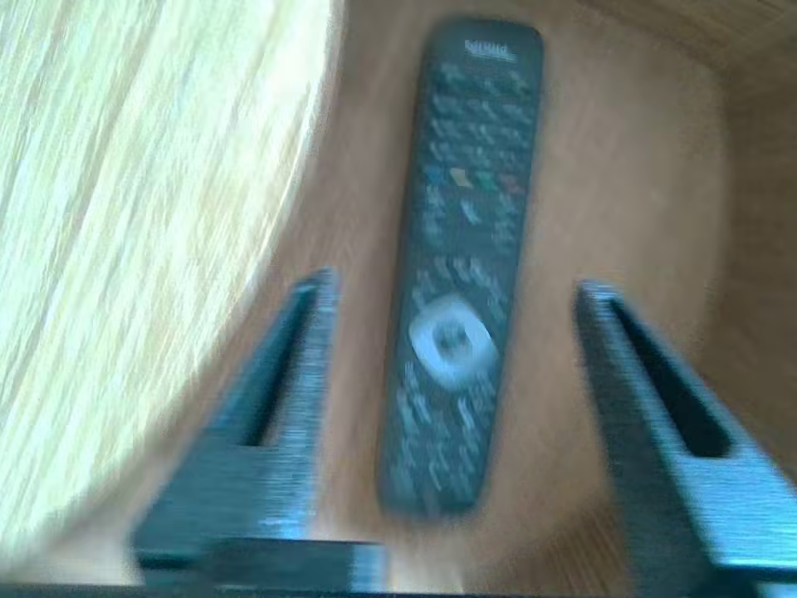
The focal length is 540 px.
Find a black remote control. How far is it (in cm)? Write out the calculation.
Position in the image: (466, 165)
Endpoints: (399, 261), (517, 276)
Apparent size = sqrt((517 - 399)**2 + (276 - 261)**2) = 119 px
Physical size ~ 4.6 cm
Distance = focal length * physical size / apparent size = 540 * 4.6 / 119 = 20.9 cm
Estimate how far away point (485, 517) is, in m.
0.239
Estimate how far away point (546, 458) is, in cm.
24.0
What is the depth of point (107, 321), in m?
0.127
